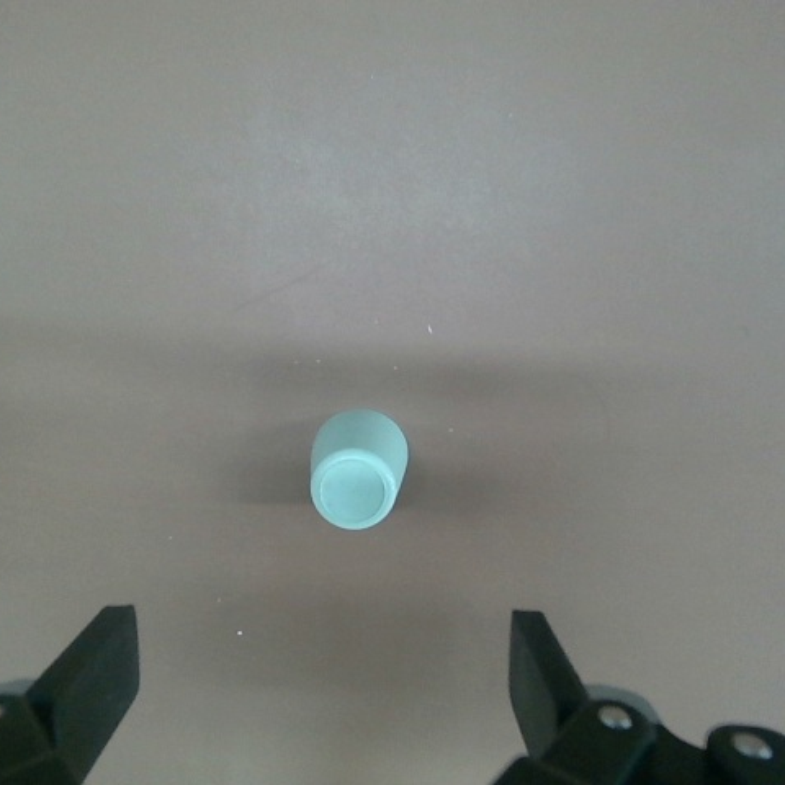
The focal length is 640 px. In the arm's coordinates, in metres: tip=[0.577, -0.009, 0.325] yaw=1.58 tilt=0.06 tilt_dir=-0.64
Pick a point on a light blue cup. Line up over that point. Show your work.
Light blue cup: pixel (358, 458)
Spot straight below the gripper: (370, 400)
Gap right in the image ≈ -0.005 m
Gap up in the image ≈ -0.023 m
Image right, in the arm's axes = (cos(yaw), sin(yaw)) = (cos(1.58), sin(1.58)) = (-0.009, 1.000)
Image up, in the arm's axes = (-sin(yaw), cos(yaw)) = (-1.000, -0.009)
Move = gap right · image right + gap up · image up = -0.005 · (-0.009, 1.000) + (-0.023) · (-1.000, -0.009) = (0.023, -0.005) m
New position = tip + move = (0.577, -0.009) + (0.023, -0.005) = (0.600, -0.014) m
Distance to move = √(0.023² + (-0.005)²) = 0.024 m
Lined up before moving (within 0.02 m)? 0.024 ≥ 0.02, so no
